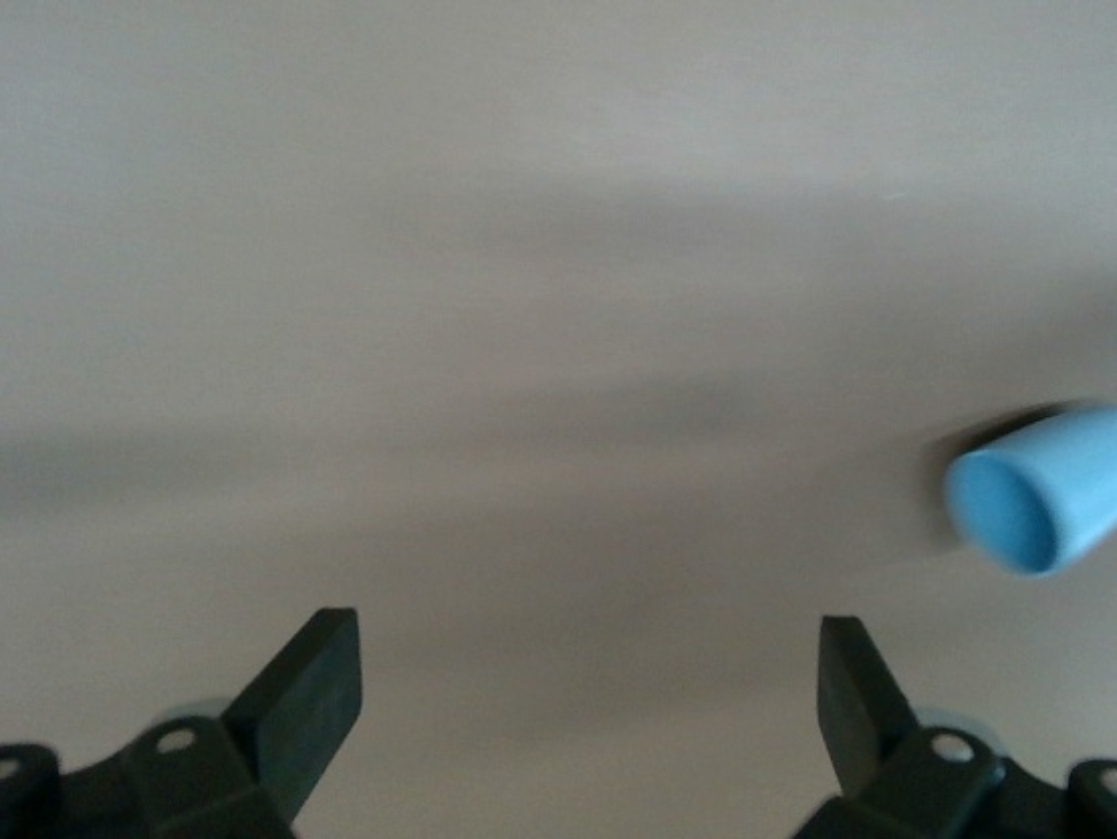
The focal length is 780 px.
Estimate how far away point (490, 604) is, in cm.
38.1
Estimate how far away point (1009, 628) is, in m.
0.53
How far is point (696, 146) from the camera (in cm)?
37.1
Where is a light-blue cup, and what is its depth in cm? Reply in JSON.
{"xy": [1033, 521], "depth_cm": 45.5}
